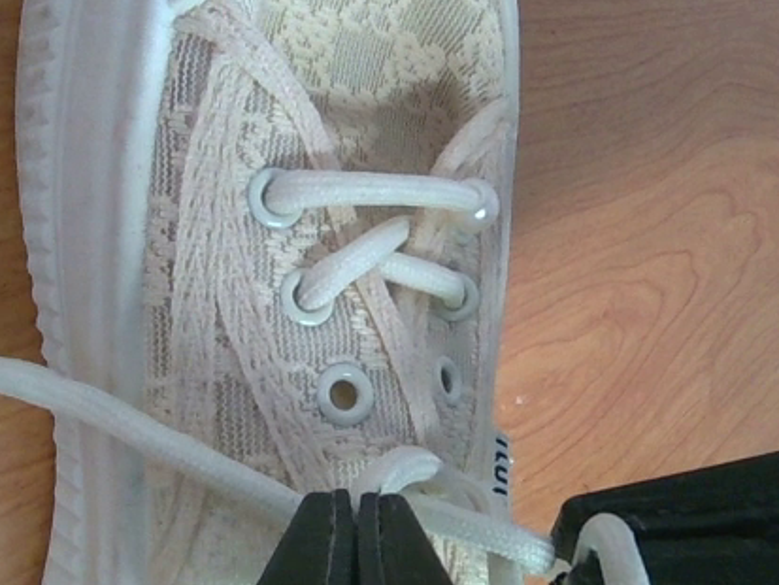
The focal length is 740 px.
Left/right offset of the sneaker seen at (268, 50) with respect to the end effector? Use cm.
1.3 to the left
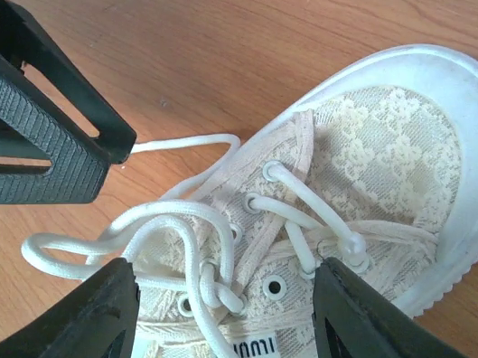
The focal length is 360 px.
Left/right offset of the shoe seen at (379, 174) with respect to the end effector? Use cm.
6.2 to the right
